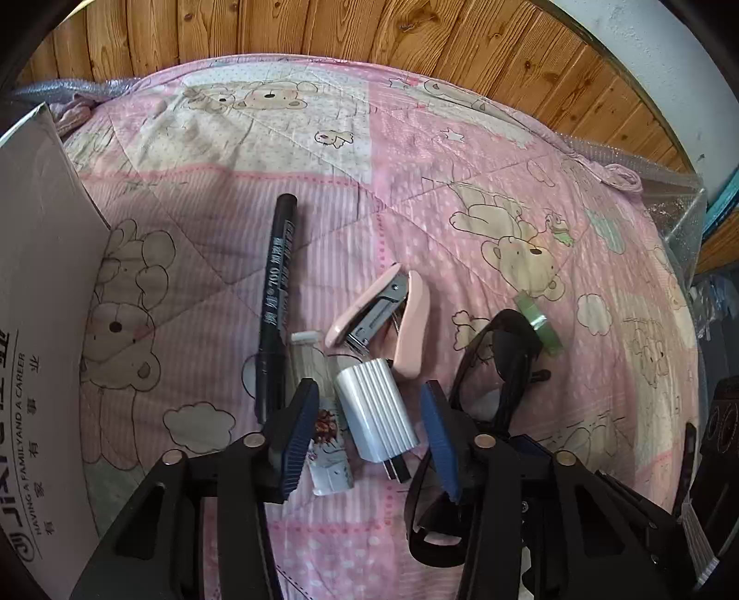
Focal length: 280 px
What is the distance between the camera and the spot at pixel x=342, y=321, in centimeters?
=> ~13.1 centimeters
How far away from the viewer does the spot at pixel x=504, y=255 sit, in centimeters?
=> ~20.0 centimeters
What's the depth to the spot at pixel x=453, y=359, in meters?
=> ~0.157 meters
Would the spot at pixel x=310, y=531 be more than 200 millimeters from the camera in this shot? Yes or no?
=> No
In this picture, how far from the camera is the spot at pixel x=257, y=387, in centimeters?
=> ~12.3 centimeters
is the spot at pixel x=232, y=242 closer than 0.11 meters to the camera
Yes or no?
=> No
